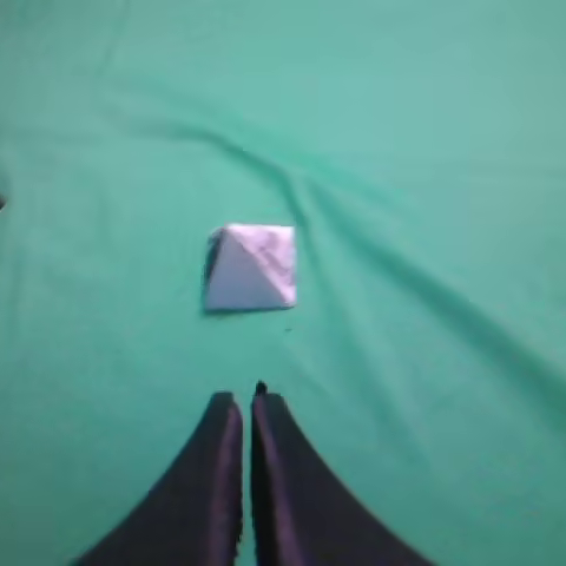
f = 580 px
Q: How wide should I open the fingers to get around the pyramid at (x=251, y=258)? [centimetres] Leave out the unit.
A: 5.6
